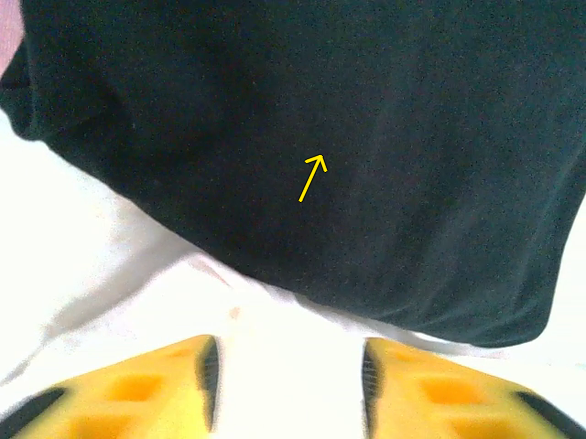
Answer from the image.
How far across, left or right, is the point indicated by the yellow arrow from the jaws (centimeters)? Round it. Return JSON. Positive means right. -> {"right_cm": 1}
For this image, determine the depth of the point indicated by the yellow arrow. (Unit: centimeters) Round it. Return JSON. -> {"answer_cm": 11}
